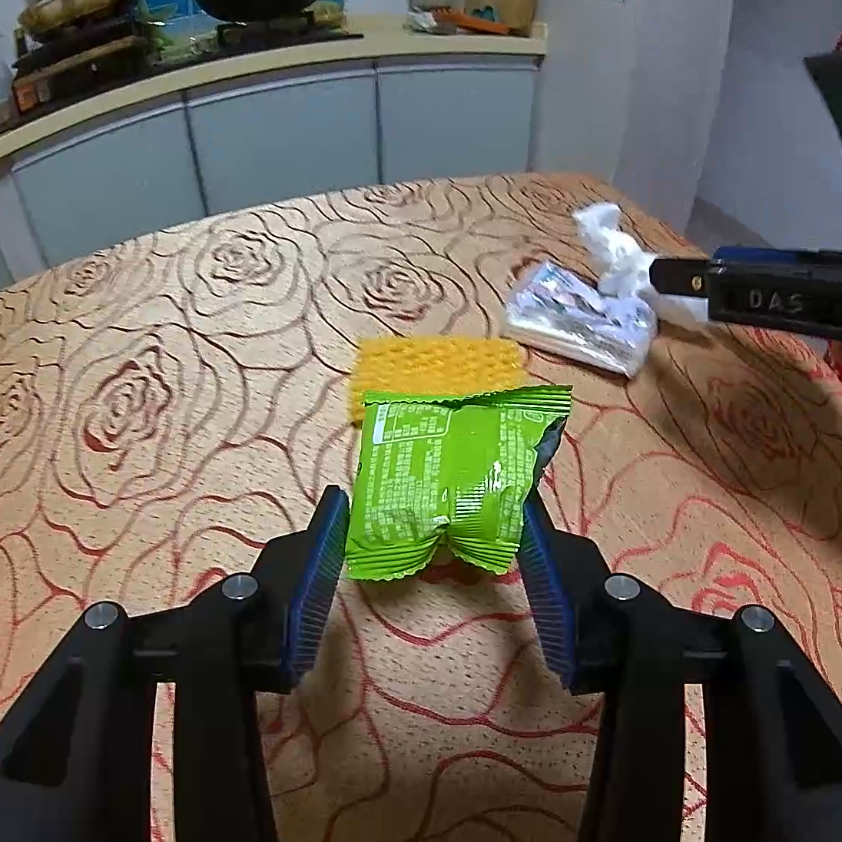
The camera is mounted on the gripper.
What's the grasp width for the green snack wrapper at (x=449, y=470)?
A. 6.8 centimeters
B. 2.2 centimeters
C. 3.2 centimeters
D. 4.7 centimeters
D.
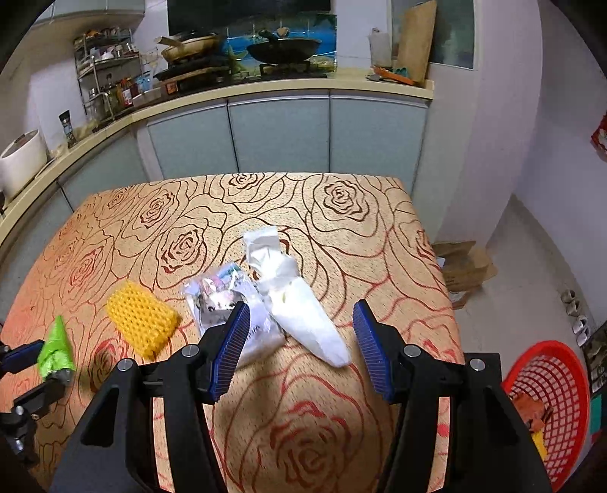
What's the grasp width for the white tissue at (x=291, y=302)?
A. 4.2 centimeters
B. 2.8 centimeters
B.
